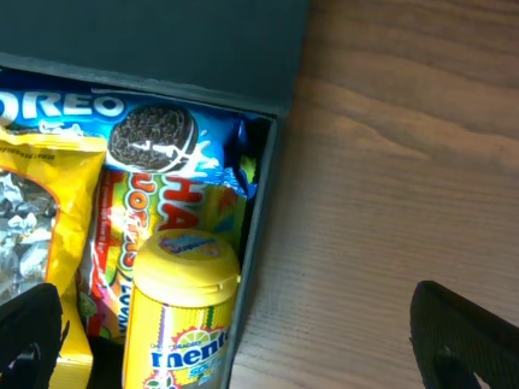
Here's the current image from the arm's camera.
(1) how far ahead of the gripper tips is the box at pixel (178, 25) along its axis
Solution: About 9.4 cm.
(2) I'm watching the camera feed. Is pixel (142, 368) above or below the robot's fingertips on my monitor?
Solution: In the camera image, pixel (142, 368) is below the robot's fingertips.
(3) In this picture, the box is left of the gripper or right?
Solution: Left, judging by the image.
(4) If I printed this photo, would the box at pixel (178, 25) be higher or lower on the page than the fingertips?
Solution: In the photo, the box at pixel (178, 25) appears higher than the fingertips.
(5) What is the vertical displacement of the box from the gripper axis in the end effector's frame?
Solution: 5.9 cm up in the wrist view.
